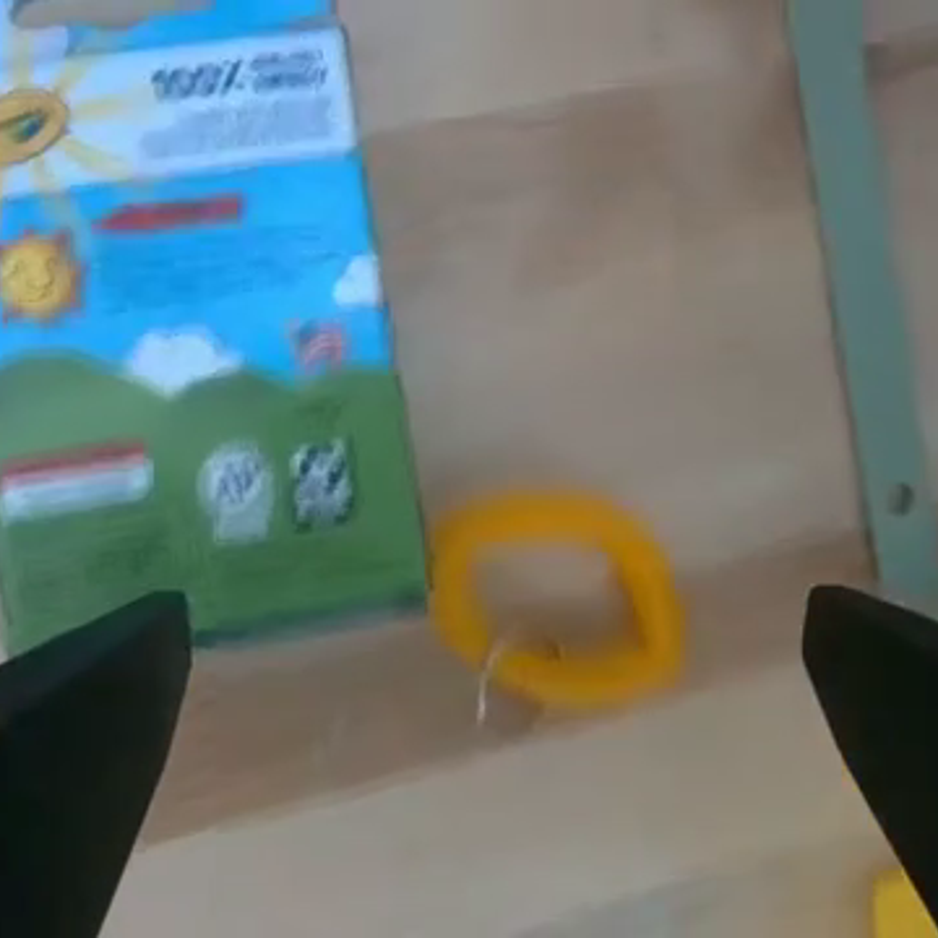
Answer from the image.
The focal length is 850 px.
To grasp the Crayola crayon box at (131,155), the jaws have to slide left.
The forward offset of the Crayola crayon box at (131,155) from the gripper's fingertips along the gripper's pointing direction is 5 centimeters.
